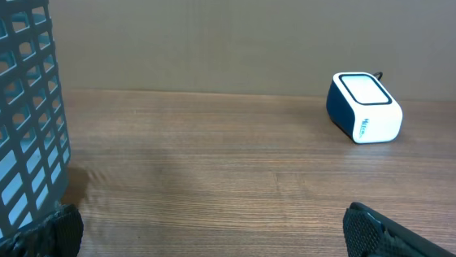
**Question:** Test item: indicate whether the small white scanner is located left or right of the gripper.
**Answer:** right

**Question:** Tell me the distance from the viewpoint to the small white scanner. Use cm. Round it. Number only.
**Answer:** 43

